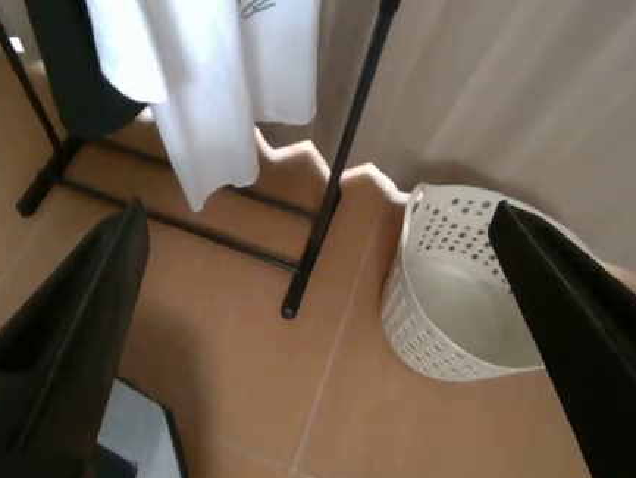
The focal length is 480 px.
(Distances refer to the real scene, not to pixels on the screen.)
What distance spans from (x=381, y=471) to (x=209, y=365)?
0.446 m

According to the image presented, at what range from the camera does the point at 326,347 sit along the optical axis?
3.749 ft

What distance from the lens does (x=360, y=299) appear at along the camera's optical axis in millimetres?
1209

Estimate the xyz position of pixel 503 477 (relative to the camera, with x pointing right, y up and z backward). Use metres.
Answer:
(0.409, -0.529, -1.070)

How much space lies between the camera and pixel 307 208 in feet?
4.192

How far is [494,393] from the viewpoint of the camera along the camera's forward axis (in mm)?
1155

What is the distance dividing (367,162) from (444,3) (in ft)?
1.607

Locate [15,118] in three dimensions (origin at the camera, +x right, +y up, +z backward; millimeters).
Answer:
(-858, 342, -1285)

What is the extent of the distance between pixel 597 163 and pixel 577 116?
143 millimetres

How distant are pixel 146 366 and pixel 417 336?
0.606 m

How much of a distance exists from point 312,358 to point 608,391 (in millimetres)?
1064

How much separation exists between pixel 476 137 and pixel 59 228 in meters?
1.041

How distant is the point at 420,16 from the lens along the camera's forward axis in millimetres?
900

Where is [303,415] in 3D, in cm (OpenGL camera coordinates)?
(-3.4, -39.8, -106.7)

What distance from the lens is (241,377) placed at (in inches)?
42.57

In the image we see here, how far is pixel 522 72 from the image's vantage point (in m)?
0.919

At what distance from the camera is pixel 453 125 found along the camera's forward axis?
3.560ft

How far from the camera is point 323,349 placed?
1.140 meters
